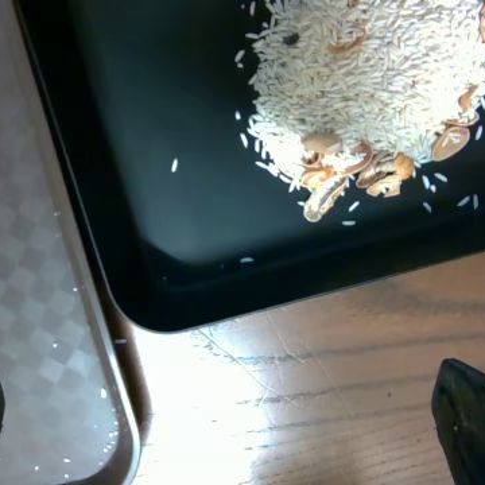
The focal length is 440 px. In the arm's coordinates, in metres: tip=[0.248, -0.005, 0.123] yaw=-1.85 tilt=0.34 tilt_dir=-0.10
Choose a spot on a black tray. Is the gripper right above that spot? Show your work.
Black tray: pixel (185, 243)
Spot straight below the gripper: (225, 284)
Error right in the image ~ -0.021 m
Error up in the image ~ 0.020 m
Image right, in the arm's axes = (cos(yaw), sin(yaw)) = (cos(-1.85), sin(-1.85)) = (-0.276, -0.961)
Image up, in the arm's axes = (-sin(yaw), cos(yaw)) = (0.961, -0.276)
Move = error right * image right + error up * image up = -0.021 * (-0.276, -0.961) + 0.020 * (0.961, -0.276) = (0.025, 0.015) m
Target = tip + move = (0.248, -0.005) + (0.025, 0.015) = (0.273, 0.010) m
Distance to move = sqrt(0.025**2 + 0.015**2) = 0.029 m
Lined up (within 0.02 m)? 0.029 >= 0.02, so no
